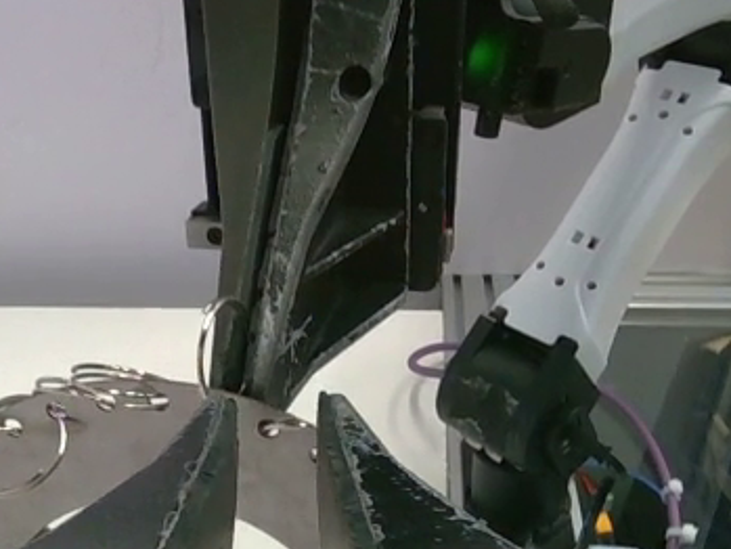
**Question:** distance from camera to the spot at (244, 51), in centimetres?
**Answer:** 19.6

**Question:** The spot at (679, 78) — depth, in centimetres?
**Answer:** 49.8

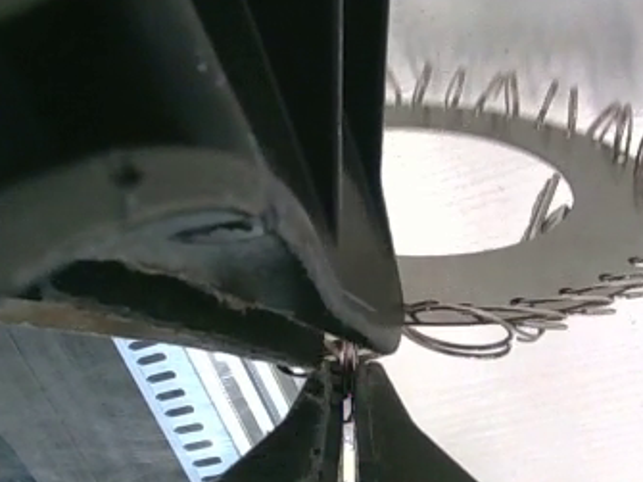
**Question:** distance from camera to the spot at (214, 456), in centimetres?
**Answer:** 39.7

**Question:** The spot at (590, 434) — depth, in centimetres?
**Answer:** 32.3

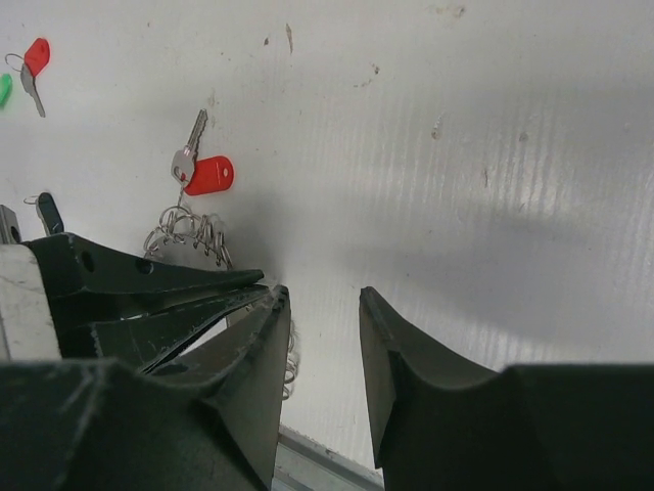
**Question:** distance from camera to the spot at (449, 44), in centimetres?
**Answer:** 16.9

**Question:** The spot at (348, 469) — depth, in centimetres?
**Answer:** 23.6

